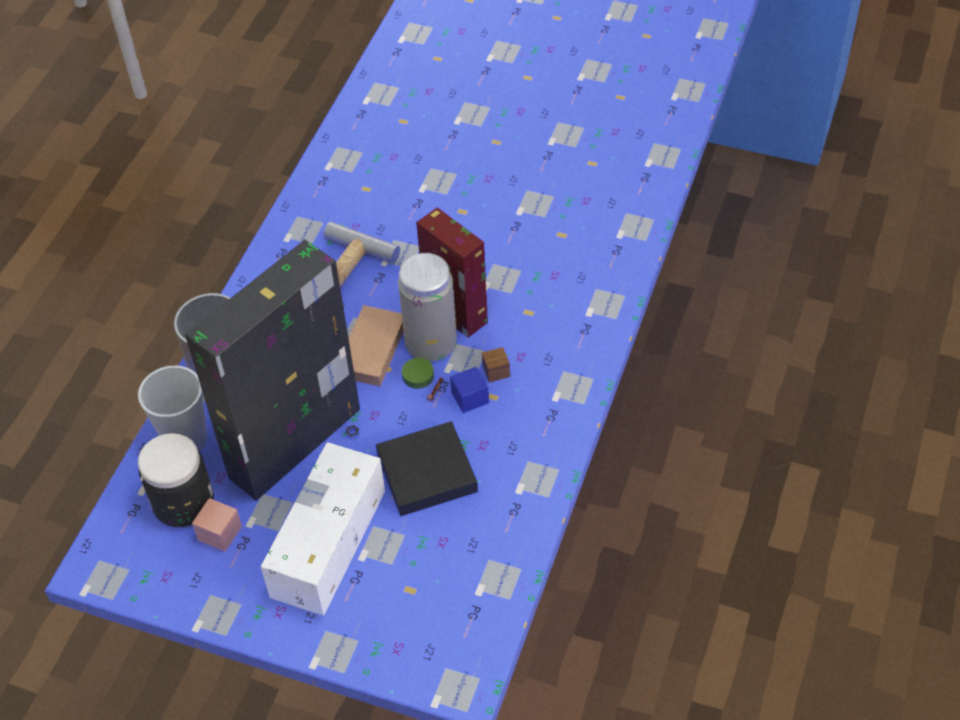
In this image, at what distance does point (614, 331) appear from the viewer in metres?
2.01

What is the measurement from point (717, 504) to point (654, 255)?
0.71m

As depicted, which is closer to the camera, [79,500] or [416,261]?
[416,261]

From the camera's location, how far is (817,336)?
2873mm

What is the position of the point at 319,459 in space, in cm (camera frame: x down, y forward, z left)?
(12.1, 180.4, 19.5)

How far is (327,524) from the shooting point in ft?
5.73

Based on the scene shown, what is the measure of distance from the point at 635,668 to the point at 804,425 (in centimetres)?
59.4

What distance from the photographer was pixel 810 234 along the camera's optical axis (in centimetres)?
303.6

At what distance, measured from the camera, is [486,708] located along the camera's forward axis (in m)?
1.68

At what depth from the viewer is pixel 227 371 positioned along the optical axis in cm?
165.8

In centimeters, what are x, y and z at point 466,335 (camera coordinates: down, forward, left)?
(-3.3, 200.5, 1.8)

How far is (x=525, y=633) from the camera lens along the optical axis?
1.75 meters

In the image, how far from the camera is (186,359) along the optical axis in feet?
6.34

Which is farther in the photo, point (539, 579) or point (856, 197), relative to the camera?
point (856, 197)

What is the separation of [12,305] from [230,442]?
1385 millimetres

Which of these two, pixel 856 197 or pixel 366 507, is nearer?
pixel 366 507

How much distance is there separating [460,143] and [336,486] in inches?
26.72
